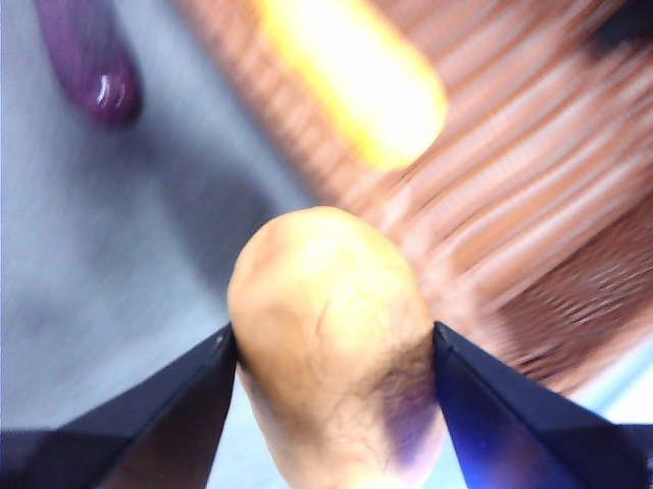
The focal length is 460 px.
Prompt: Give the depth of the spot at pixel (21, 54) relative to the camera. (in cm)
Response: 25.6

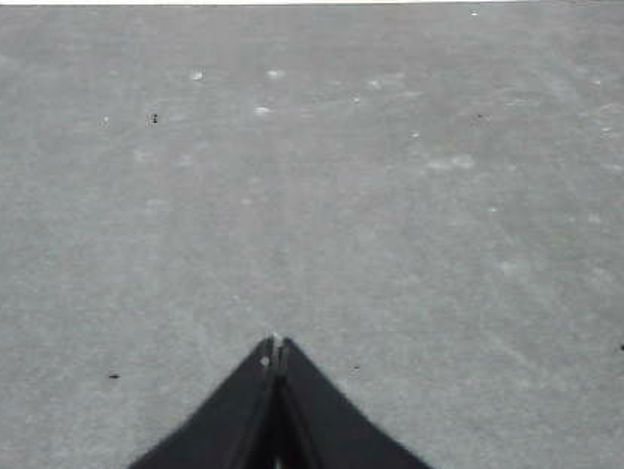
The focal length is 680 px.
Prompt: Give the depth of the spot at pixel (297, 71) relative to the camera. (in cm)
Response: 54.9

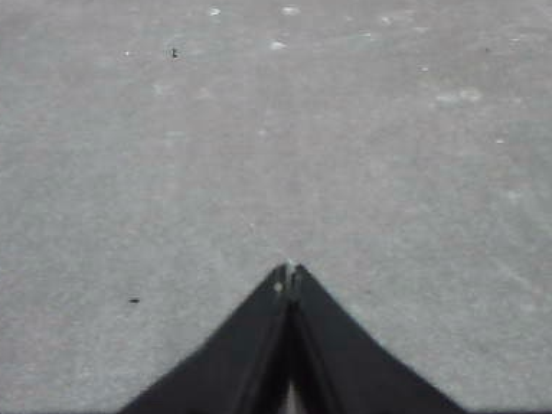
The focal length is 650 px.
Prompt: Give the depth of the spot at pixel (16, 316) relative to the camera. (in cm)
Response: 27.8

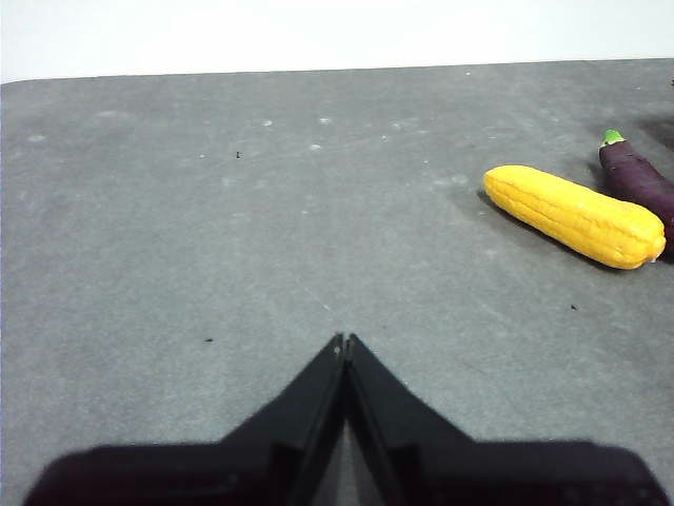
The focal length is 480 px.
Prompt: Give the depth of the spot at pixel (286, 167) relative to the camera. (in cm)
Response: 44.2

